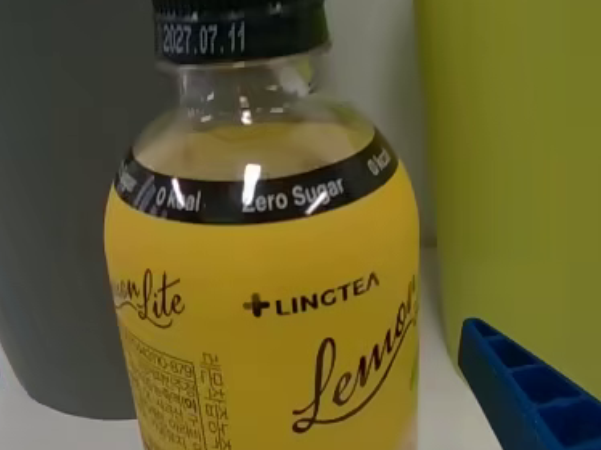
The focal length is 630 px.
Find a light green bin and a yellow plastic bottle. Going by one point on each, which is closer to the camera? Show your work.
Light green bin: pixel (521, 79), depth ≈ 19.8 cm
Yellow plastic bottle: pixel (267, 368), depth ≈ 10.3 cm
Comparison: 10.3 < 19.8
Closer to the camera: yellow plastic bottle
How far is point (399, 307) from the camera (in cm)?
11.1
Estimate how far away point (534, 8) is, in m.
0.184
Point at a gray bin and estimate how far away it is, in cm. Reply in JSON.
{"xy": [40, 126], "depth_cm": 21.9}
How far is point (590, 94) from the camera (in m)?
0.182
